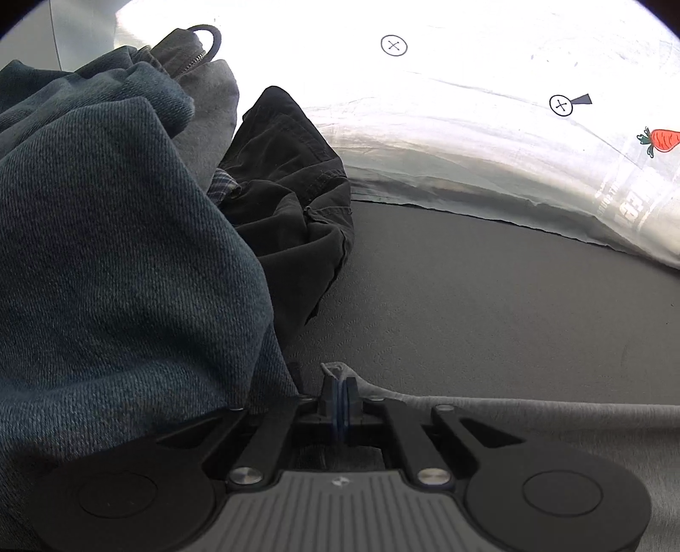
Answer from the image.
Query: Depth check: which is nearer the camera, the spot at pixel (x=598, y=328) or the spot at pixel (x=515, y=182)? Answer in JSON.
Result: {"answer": "spot at pixel (x=598, y=328)"}
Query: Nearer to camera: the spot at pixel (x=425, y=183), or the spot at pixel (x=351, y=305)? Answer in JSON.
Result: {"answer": "spot at pixel (x=351, y=305)"}
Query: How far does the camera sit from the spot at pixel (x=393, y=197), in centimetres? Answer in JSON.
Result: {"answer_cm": 34}
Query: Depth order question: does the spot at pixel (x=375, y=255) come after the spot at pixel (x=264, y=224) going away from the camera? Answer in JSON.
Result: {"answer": true}
